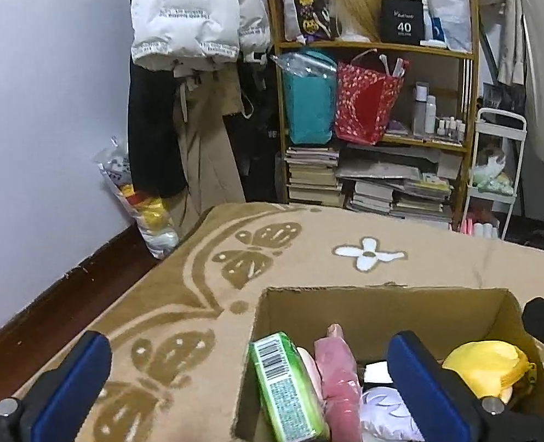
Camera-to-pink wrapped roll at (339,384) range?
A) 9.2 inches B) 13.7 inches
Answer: A) 9.2 inches
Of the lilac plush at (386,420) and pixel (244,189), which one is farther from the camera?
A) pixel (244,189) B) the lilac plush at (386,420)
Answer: A) pixel (244,189)
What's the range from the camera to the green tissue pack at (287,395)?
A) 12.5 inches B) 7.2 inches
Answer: B) 7.2 inches
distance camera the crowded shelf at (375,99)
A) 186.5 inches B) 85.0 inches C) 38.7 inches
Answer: C) 38.7 inches
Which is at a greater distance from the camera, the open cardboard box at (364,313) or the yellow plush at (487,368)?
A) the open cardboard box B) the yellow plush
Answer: A) the open cardboard box
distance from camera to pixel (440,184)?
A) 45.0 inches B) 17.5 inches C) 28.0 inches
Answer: A) 45.0 inches
